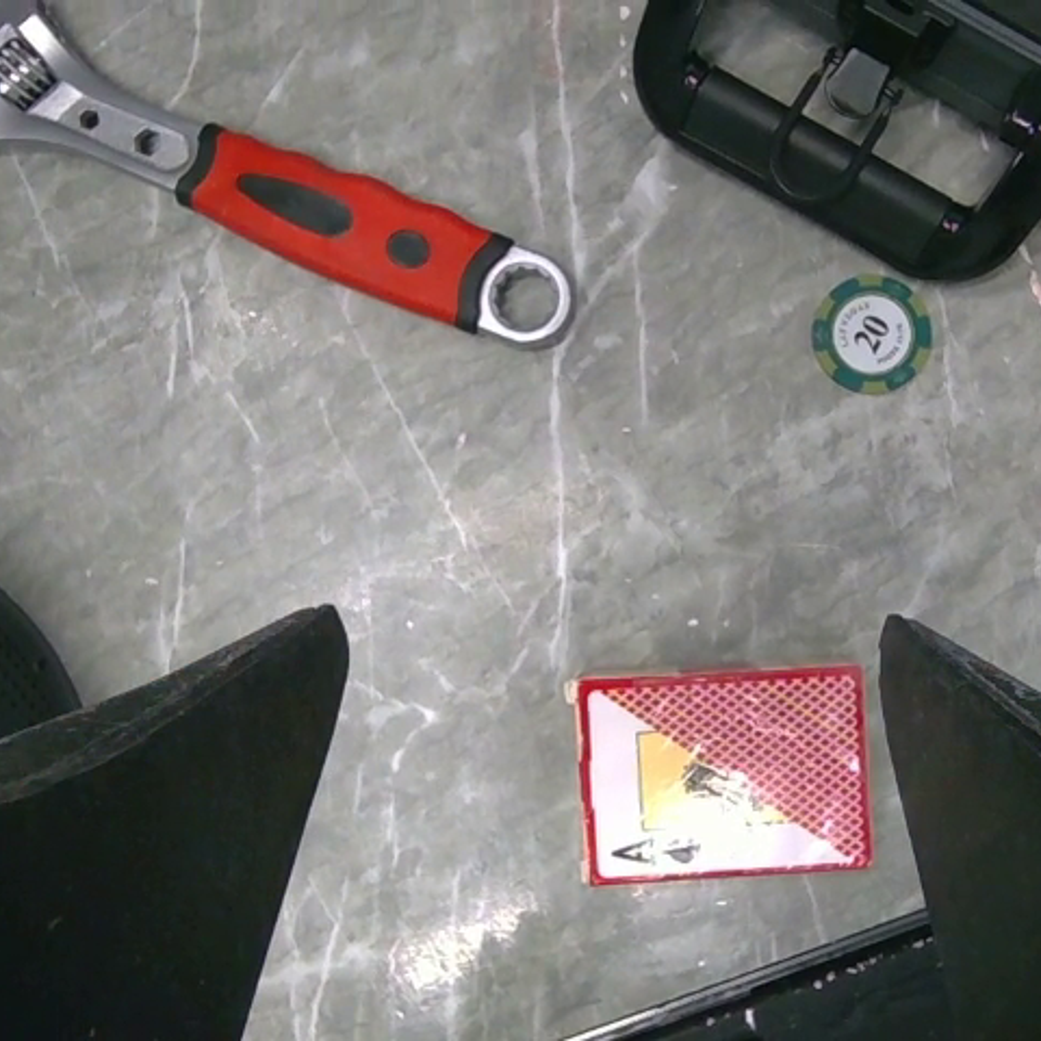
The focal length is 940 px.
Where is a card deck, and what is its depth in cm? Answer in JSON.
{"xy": [723, 773], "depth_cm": 29.4}
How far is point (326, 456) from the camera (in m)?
0.32
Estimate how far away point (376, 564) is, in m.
0.32
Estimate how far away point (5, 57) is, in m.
0.30
